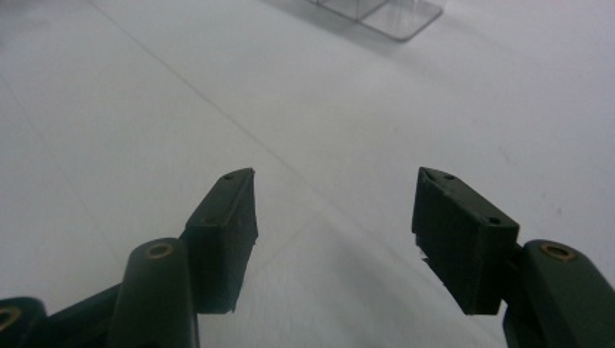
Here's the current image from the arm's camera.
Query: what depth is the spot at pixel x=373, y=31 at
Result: 23.7 cm
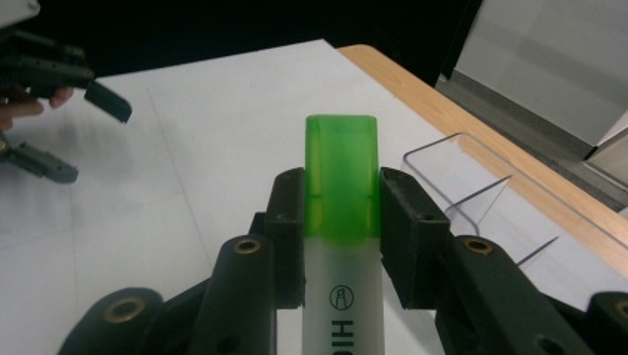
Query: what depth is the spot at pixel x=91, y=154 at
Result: 32.7 cm
